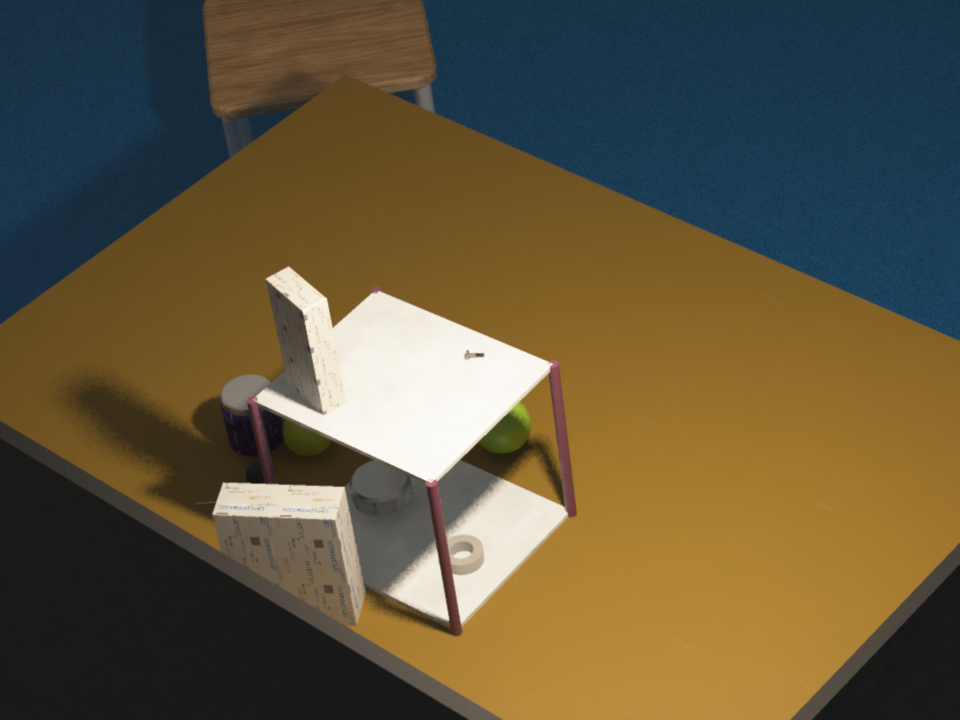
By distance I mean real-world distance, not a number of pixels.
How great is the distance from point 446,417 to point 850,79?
2.536m

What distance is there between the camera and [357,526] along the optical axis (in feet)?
11.835

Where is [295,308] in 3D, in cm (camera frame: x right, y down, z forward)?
(-23.1, -6.4, 328.6)

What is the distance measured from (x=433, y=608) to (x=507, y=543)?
14.8cm

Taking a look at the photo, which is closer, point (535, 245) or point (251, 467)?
point (251, 467)

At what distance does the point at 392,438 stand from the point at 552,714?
15.89 inches

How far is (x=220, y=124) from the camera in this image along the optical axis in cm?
578.5

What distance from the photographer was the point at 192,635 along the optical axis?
2.974 m

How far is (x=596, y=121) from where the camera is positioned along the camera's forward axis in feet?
18.501

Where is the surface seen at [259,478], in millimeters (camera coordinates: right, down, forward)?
(-308, 165, 3665)

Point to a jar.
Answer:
(241, 419)

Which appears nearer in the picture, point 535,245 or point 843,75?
point 535,245

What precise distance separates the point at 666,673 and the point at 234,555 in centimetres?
58.1

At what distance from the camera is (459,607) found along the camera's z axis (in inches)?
136.66

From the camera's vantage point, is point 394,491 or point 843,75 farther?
point 843,75

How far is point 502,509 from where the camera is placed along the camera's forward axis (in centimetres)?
360.1

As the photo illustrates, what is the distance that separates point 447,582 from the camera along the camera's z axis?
3375mm

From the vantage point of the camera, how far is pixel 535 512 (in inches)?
141.32
